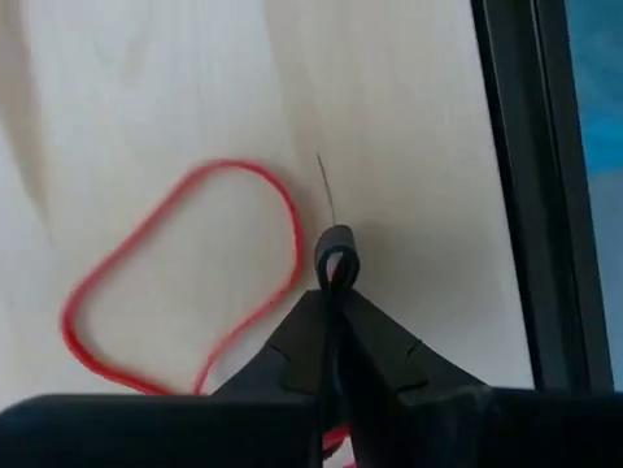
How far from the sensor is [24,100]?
10.6 centimetres

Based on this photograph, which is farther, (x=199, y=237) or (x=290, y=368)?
(x=199, y=237)

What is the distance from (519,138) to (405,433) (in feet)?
0.28

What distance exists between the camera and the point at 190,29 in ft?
0.34

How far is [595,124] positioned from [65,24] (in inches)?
5.46

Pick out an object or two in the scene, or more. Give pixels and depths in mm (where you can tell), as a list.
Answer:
- black frame rail (531,195): 113 mm
- small black rubber band (338,251)
- red band (187,281)

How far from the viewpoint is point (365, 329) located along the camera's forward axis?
8.1cm

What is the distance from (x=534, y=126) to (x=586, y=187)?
2.2cm

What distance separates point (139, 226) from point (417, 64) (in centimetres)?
8.4

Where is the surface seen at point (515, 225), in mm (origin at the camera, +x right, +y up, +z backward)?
(55, 2, -116)

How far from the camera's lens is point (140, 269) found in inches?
4.49

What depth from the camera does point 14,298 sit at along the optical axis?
114mm

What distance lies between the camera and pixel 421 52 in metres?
0.11

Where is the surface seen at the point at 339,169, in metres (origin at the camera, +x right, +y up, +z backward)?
(0.007, 0.017, -0.112)

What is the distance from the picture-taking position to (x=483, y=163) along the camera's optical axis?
112 mm

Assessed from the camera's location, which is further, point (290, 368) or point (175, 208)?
point (175, 208)

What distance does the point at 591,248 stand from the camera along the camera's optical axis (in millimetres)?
116
